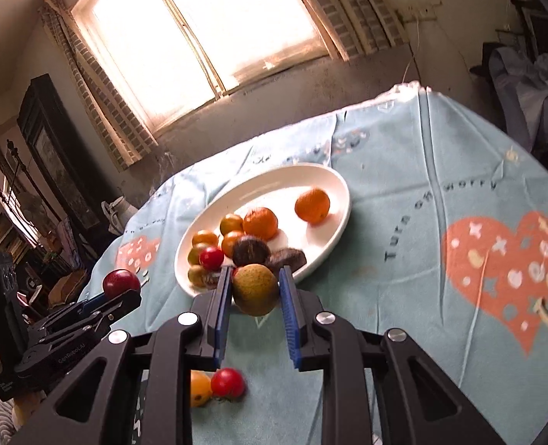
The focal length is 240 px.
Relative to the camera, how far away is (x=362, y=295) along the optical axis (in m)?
0.20

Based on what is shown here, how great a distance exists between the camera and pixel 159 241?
43.5cm

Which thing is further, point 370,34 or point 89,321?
point 370,34

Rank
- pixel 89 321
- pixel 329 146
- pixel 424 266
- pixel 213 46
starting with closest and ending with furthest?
pixel 89 321
pixel 424 266
pixel 329 146
pixel 213 46

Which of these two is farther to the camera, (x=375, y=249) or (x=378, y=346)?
(x=375, y=249)

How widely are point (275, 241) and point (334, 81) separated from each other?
2.984ft

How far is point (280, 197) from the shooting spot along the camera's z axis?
367mm

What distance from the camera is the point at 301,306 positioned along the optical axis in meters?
0.09

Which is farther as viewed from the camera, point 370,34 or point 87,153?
point 87,153

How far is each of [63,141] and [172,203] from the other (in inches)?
53.44

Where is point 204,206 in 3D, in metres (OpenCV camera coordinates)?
(-0.139, -0.033, 0.462)

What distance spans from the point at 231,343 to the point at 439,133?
40.3 cm

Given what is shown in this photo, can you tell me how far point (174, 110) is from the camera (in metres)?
1.08

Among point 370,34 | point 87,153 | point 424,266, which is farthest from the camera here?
point 87,153

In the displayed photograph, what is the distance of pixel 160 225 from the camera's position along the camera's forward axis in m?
0.49

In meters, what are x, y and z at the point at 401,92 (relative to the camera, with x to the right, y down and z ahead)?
(0.330, -0.323, 0.473)

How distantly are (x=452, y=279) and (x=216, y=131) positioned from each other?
3.846ft

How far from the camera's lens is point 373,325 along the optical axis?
0.556 ft

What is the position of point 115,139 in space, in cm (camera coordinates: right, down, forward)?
(-80.6, -42.4, 96.5)

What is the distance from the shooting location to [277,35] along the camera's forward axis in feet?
2.61

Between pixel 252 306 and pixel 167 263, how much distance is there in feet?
0.98

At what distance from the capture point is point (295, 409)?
0.14 meters

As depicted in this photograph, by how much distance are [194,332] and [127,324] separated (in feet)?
1.08
